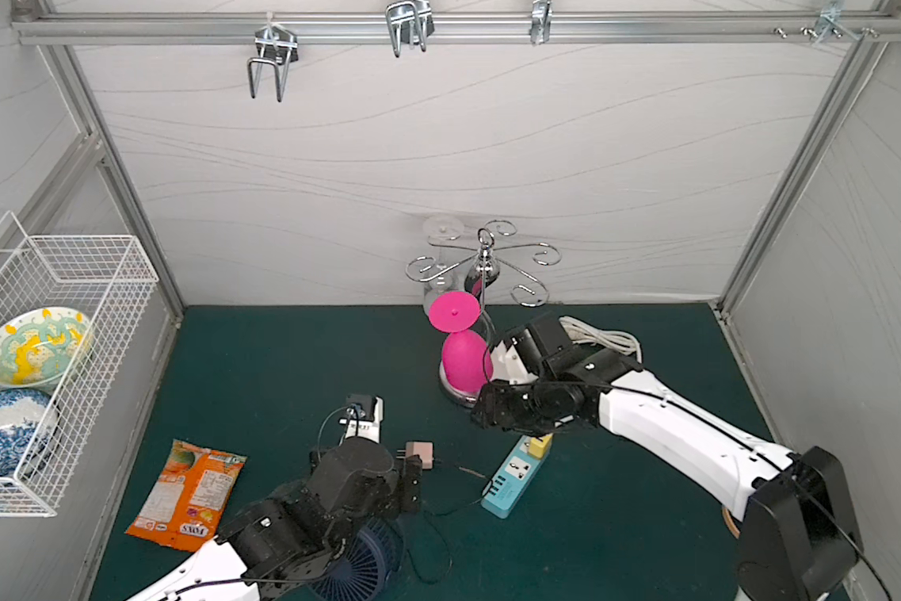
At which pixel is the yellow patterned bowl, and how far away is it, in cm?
(34, 348), 71.5 cm
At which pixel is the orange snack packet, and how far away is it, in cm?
(192, 490), 93.5 cm
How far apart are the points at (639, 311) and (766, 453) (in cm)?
76.6
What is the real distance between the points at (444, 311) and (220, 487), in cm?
46.7
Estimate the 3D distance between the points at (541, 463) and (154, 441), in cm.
67.8
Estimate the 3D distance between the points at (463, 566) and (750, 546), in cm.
48.5
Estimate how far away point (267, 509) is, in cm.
54.7
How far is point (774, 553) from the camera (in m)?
0.473
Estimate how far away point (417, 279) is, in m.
0.896
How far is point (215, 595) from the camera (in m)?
0.480
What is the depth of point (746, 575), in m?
0.513
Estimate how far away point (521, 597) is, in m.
0.863
